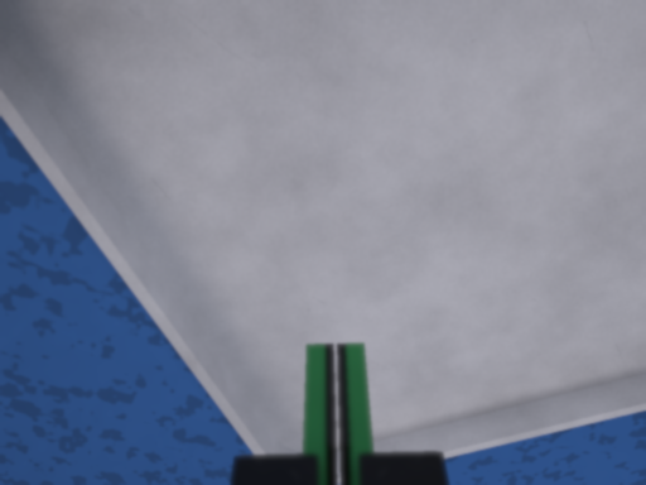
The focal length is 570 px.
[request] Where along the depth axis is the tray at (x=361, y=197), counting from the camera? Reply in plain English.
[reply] Measured from the camera, the tray is 21.7 cm away.
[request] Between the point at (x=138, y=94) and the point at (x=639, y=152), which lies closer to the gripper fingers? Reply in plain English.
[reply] If you compare the point at (x=138, y=94) and the point at (x=639, y=152), the one nearest the gripper jaws is the point at (x=138, y=94).
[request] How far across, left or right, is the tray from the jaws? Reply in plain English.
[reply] The side-to-side move that centers the gripper on the tray is 1.2 cm right.
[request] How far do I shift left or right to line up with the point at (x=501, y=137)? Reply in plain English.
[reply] The lateral offset of the point at (x=501, y=137) from the gripper fingertips is 6.1 cm right.
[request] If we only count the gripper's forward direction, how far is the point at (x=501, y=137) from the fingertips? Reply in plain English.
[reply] Counting only the direction the gripper points, the point at (x=501, y=137) is ahead of the jaw tips by 10.4 cm.
